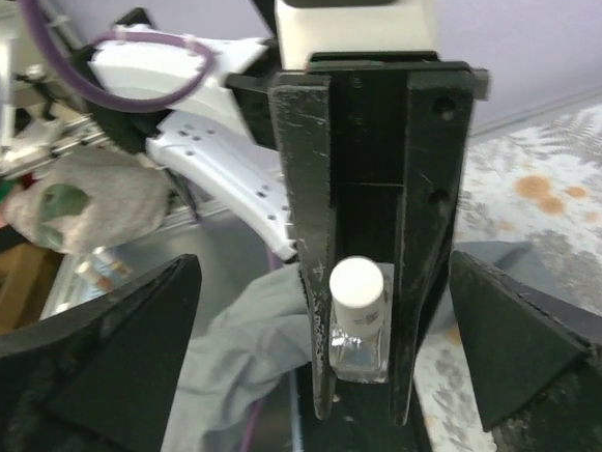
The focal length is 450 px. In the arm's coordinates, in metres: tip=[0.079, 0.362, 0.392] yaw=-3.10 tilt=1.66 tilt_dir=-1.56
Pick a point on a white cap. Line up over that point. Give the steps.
White cap: at (355, 275)
Where the gripper would land: (339, 291)
Offset right in the image ≈ 0.013 m
Offset up in the image ≈ -0.016 m, after correcting for the viewing angle (in raw pixels, the point is above the landing spot)
Image right, in the arm's axes = (cos(yaw), sin(yaw)) = (cos(-3.10), sin(-3.10)) = (-0.999, -0.042)
Image up, in the arm's axes = (-sin(yaw), cos(yaw)) = (0.042, -0.999)
Move = offset right × image right + offset up × image up = 0.013 × (-0.999, -0.042) + (-0.016) × (0.042, -0.999) = (-0.014, 0.015) m
Target = tip + move = (0.079, 0.362) + (-0.014, 0.015) = (0.065, 0.377) m
Distance to move = √((-0.014)² + 0.015²) = 0.021 m
Lined up before moving (within 0.02 m)? 0.021 ≥ 0.02, so no
